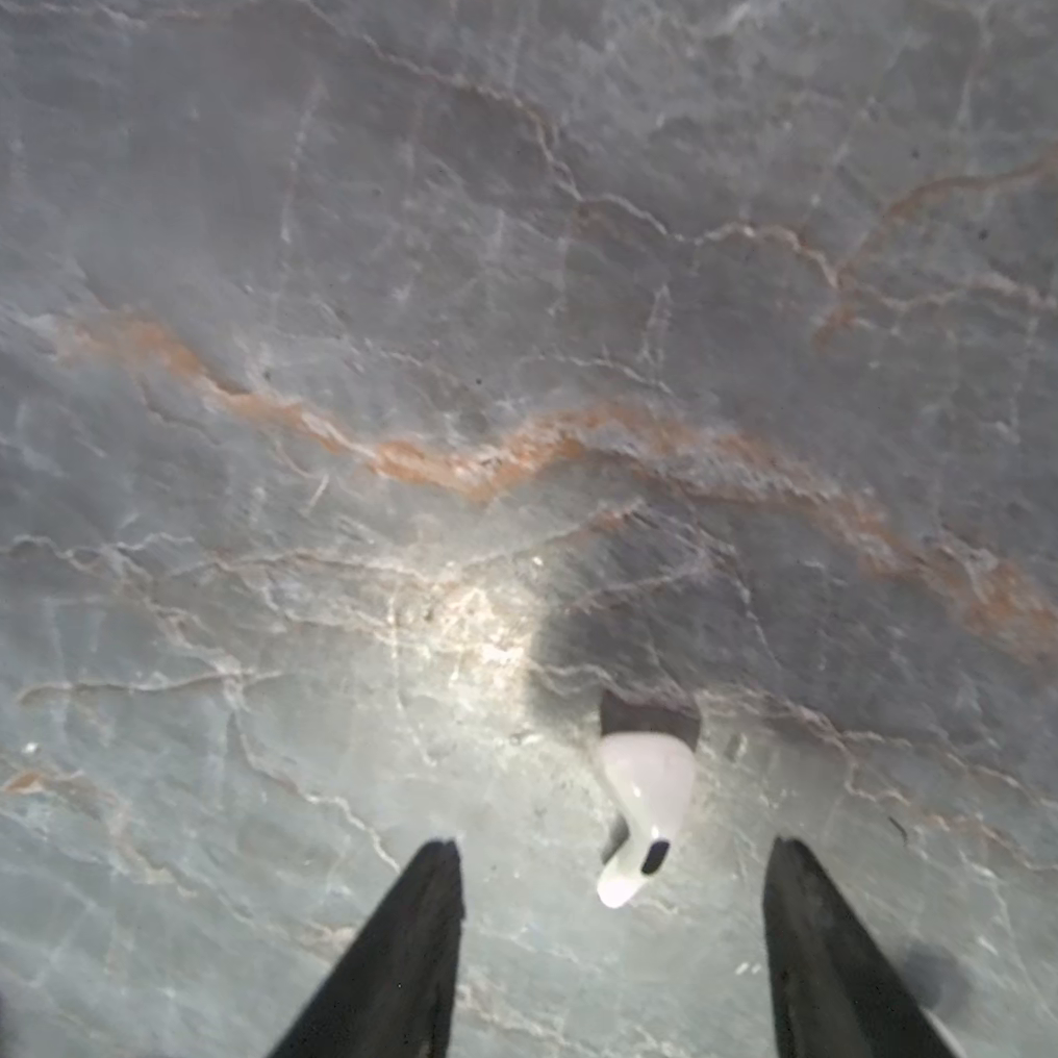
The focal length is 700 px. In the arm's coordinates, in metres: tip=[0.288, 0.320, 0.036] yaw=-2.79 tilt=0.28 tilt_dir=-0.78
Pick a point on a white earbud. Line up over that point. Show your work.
White earbud: at (645, 758)
Spot straight below the gripper: (623, 795)
Error right in the image ≈ 0.003 m
Error up in the image ≈ 0.006 m
Image right, in the arm's axes = (cos(yaw), sin(yaw)) = (cos(-2.79), sin(-2.79)) = (-0.939, -0.344)
Image up, in the arm's axes = (-sin(yaw), cos(yaw)) = (0.344, -0.939)
Move = error right * image right + error up * image up = 0.003 * (-0.939, -0.344) + 0.006 * (0.344, -0.939) = (-0.001, -0.007) m
New position = tip + move = (0.288, 0.320) + (-0.001, -0.007) = (0.287, 0.313) m
Distance to move = sqrt((-0.001)^2 + (-0.007)^2) = 0.007 m
Lined up before the move (within 0.02 m)? 0.007 < 0.02, so yes
